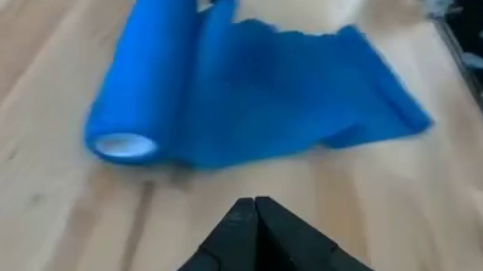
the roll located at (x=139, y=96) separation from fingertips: 7 cm
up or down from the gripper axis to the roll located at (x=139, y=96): up
